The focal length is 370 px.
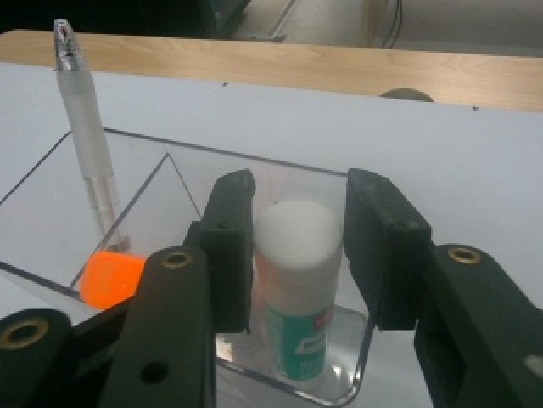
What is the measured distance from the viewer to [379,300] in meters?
0.080

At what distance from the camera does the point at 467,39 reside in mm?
1530

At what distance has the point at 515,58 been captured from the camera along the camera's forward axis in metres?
0.331

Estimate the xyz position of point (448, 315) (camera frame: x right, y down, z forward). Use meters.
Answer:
(0.030, 0.019, 0.063)

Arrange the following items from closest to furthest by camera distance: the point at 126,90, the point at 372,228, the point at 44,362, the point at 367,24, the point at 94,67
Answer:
the point at 44,362, the point at 372,228, the point at 126,90, the point at 94,67, the point at 367,24

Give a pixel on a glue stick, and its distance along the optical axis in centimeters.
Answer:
(299, 281), 9.4 centimeters

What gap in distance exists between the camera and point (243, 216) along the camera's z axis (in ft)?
0.267

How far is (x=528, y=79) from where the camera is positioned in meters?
0.312

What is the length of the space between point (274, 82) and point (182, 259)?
0.312m

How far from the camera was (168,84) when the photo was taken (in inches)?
13.47

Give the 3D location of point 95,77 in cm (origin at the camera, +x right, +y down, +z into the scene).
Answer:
(-17.6, -12.7, 36.8)

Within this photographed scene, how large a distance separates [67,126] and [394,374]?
0.319m

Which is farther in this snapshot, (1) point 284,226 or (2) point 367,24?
(2) point 367,24

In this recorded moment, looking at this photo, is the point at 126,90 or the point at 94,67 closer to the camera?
the point at 126,90

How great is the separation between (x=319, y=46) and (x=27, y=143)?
0.292 metres

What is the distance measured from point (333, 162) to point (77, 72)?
0.172 meters

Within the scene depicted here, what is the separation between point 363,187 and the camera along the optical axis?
9.2cm

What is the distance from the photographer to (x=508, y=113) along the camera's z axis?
10.32 inches

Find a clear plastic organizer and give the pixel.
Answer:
(22, 211)

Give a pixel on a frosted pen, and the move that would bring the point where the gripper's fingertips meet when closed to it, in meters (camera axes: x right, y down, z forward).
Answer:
(87, 143), offset (-0.077, -0.029, 0.023)
